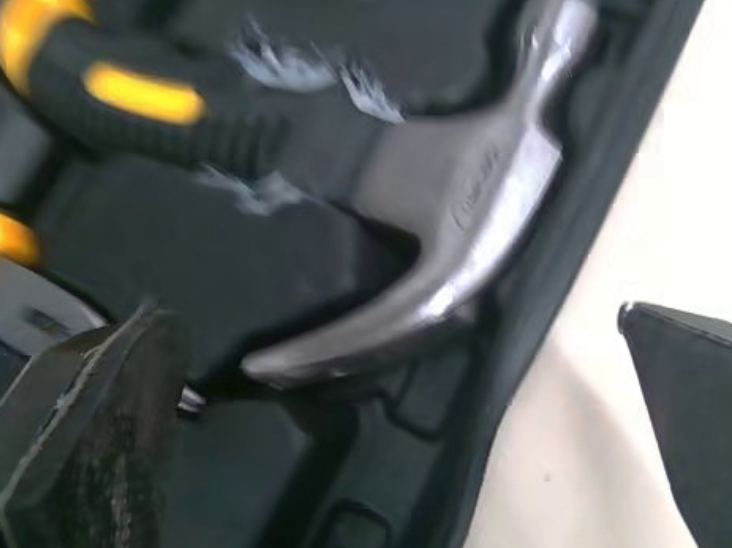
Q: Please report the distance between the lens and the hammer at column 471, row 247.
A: About 12.6 centimeters
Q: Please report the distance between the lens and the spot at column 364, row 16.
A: About 16.2 centimeters
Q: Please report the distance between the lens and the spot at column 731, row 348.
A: About 7.3 centimeters
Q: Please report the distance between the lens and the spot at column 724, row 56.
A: About 15.1 centimeters
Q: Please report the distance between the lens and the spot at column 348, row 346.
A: About 12.5 centimeters
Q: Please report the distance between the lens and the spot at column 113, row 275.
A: About 14.8 centimeters
